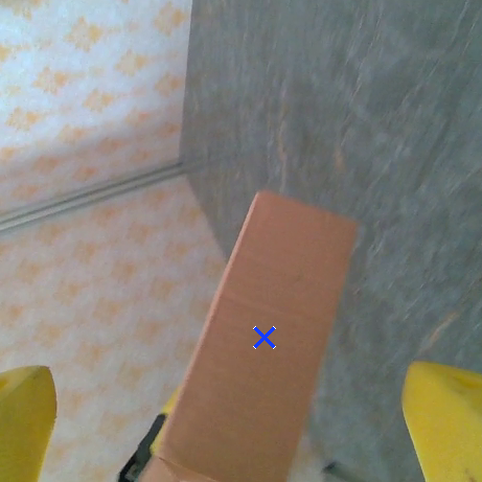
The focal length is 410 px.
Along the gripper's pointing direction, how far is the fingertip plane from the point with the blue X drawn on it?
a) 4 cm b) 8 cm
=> a
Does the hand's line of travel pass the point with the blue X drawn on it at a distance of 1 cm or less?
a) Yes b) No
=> b
